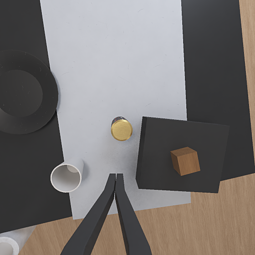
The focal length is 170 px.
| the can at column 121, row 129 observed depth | 396 millimeters |
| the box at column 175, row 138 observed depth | 476 millimeters |
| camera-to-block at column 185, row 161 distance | 430 millimeters |
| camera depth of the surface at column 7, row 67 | 474 millimeters |
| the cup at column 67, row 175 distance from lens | 508 millimeters |
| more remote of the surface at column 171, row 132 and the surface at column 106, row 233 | the surface at column 106, row 233 |
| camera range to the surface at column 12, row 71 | 480 millimeters |
